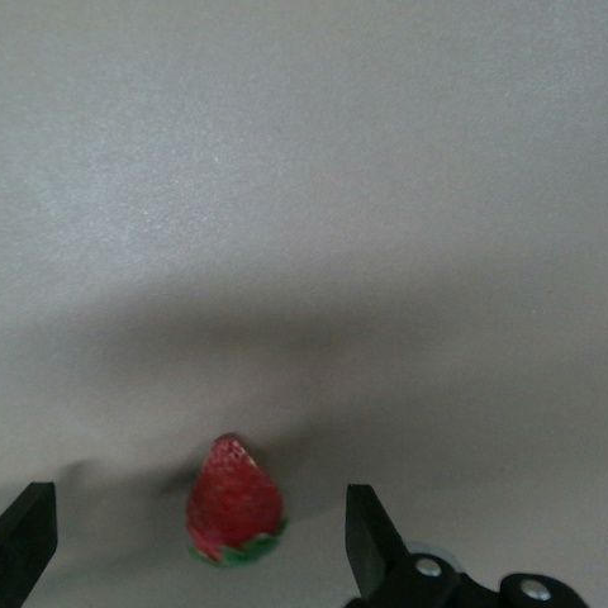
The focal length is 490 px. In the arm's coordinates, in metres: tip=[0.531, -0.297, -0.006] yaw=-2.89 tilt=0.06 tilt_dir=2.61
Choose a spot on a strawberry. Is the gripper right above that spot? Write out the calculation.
Strawberry: pixel (236, 525)
Going straight down, the gripper lands at: (202, 495)
Offset right in the image ≈ 0.010 m
Offset up in the image ≈ 0.003 m
Image right, in the arm's axes = (cos(yaw), sin(yaw)) = (cos(-2.89), sin(-2.89)) = (-0.969, -0.249)
Image up, in the arm's axes = (-sin(yaw), cos(yaw)) = (0.249, -0.969)
Move = offset right × image right + offset up × image up = 0.010 × (-0.969, -0.249) + 0.003 × (0.249, -0.969) = (-0.009, -0.005) m
Target = tip + move = (0.531, -0.297) + (-0.009, -0.005) = (0.522, -0.302) m
Length of the move = √((-0.009)² + (-0.005)²) = 0.010 m
Lined up (within 0.02 m)? 0.010 < 0.02, so yes
